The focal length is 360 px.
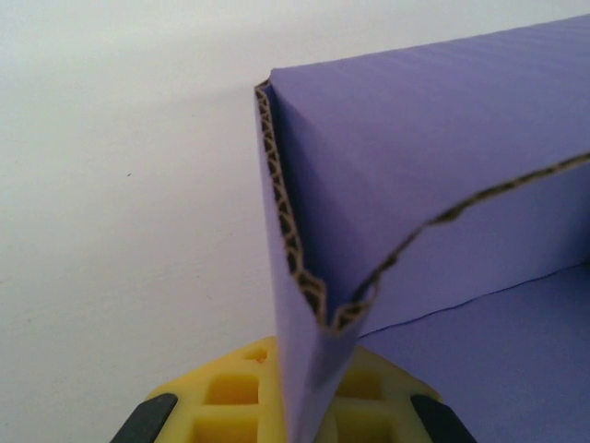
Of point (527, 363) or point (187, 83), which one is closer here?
point (527, 363)

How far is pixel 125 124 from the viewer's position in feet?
0.534

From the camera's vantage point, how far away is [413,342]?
12.9 cm

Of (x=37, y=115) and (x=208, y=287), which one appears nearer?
(x=208, y=287)

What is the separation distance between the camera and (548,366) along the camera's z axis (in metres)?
0.129

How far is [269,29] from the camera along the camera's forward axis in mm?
188

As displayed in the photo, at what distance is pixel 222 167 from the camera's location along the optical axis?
0.157 m

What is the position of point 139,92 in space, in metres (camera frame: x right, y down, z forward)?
(-0.072, -0.061, 0.169)

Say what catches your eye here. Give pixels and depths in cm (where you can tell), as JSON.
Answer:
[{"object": "purple paper box", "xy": [434, 166]}, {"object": "bare white table", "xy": [120, 185], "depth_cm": 15.2}]

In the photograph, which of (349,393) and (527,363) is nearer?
(349,393)

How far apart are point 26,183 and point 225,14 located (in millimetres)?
127

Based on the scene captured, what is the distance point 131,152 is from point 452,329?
14.9 cm

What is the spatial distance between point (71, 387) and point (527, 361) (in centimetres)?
16.2

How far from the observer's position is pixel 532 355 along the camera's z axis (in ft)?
0.428

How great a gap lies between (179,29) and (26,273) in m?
0.135

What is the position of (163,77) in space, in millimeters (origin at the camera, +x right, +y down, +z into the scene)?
(-62, -69, 173)

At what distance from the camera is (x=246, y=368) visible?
73 mm

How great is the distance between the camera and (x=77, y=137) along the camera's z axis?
159 millimetres
